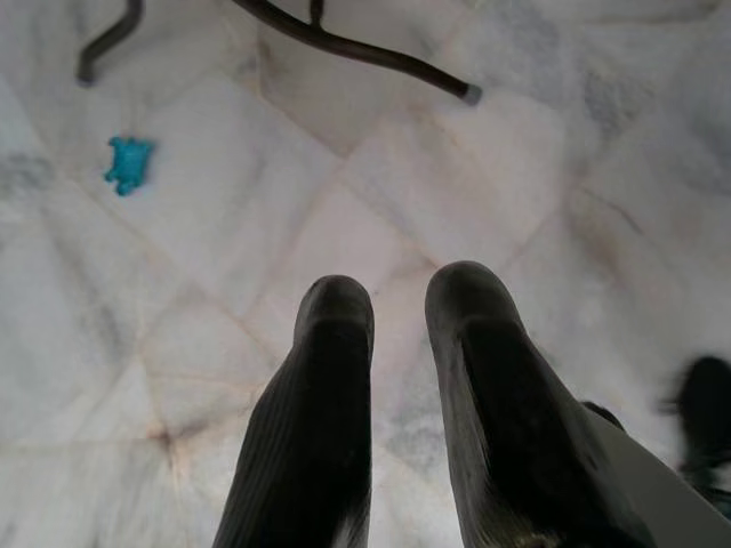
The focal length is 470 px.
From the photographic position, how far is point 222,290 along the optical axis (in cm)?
71.9

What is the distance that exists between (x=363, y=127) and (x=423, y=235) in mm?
185

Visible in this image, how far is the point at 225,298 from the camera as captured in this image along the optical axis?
0.718 meters

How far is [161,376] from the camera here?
28.91 inches

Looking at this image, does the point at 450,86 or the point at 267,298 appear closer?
the point at 450,86

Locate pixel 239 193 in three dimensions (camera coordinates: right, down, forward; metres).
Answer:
(-0.201, -0.123, 0.722)

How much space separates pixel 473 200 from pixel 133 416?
628 mm

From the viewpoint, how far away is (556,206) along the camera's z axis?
2.103ft

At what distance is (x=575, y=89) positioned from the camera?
2.113ft

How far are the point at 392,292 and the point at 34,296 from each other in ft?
2.028

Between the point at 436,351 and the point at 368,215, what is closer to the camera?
the point at 436,351

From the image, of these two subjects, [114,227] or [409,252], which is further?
[114,227]

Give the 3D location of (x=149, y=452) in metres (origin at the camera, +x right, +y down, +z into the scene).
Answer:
(-0.350, 0.286, 0.736)

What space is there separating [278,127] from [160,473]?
1.881 feet

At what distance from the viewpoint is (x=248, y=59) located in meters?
0.748

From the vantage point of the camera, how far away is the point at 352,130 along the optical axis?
0.694 metres

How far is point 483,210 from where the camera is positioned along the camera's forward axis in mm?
657

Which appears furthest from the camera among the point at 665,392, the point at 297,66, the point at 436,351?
the point at 297,66

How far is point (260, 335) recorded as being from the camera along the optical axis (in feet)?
2.320

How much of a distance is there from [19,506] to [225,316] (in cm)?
49.7

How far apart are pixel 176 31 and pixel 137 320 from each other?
49.4 centimetres

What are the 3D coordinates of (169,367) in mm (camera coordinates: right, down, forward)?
(-315, 149, 732)

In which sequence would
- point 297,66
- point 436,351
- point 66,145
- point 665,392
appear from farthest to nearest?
point 66,145
point 297,66
point 665,392
point 436,351
